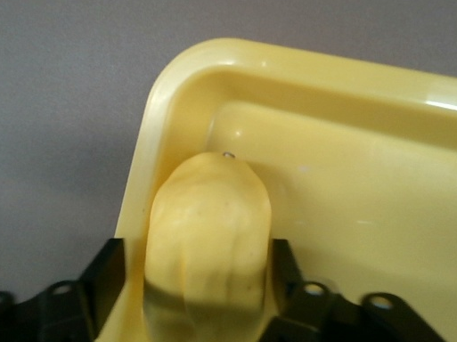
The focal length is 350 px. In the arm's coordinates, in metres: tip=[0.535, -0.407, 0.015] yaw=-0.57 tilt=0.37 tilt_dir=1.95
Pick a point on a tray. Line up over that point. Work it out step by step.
Tray: pixel (376, 158)
Where the gripper would land: (198, 268)
Offset right in the picture ≈ 0.083 m
Offset up in the picture ≈ 0.050 m
Picture right, in the arm's axes = (cos(yaw), sin(yaw)) = (cos(-0.57), sin(-0.57)) = (0.842, -0.540)
Picture up, in the arm's axes = (-sin(yaw), cos(yaw)) = (0.540, 0.842)
Move = offset right * picture right + offset up * picture up = 0.083 * (0.842, -0.540) + 0.050 * (0.540, 0.842) = (0.097, -0.003) m
Target = tip + move = (0.535, -0.407) + (0.097, -0.003) = (0.632, -0.410) m
Distance to move = sqrt(0.097^2 + (-0.003)^2) = 0.097 m
Lined up before moving (within 0.02 m)? 0.097 >= 0.02, so no
